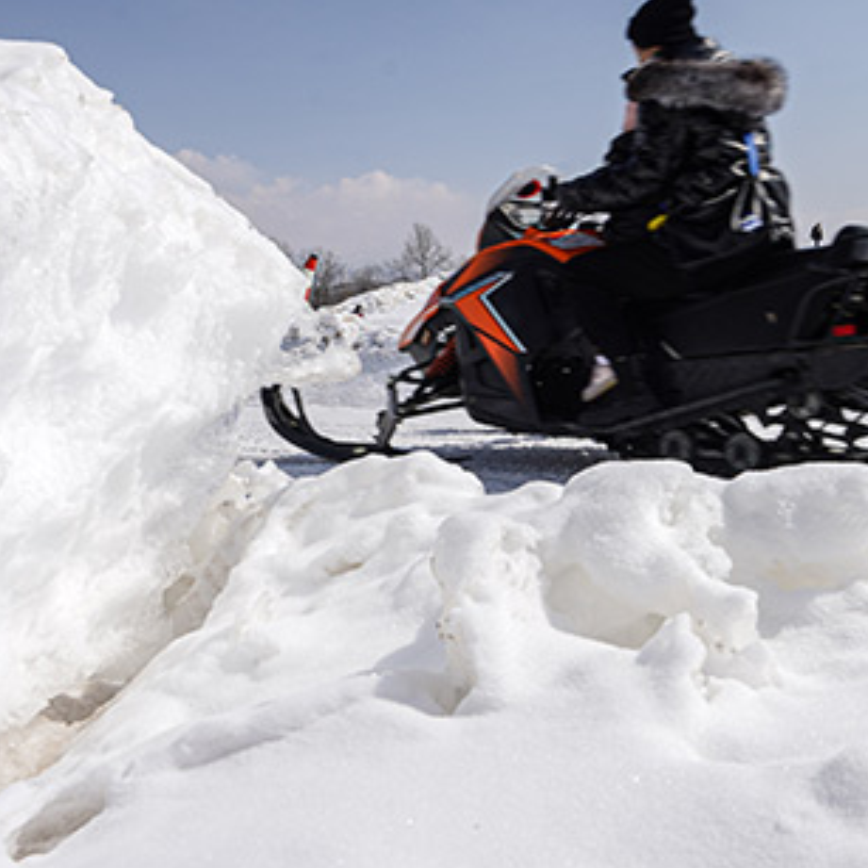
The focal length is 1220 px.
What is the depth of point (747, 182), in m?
4.381
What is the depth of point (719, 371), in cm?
441.2
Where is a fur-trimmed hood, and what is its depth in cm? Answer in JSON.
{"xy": [711, 83], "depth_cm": 436.6}
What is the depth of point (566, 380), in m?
4.734
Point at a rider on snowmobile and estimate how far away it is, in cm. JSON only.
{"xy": [674, 179], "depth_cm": 442.7}
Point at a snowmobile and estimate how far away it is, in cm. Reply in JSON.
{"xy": [702, 354], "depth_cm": 442.3}
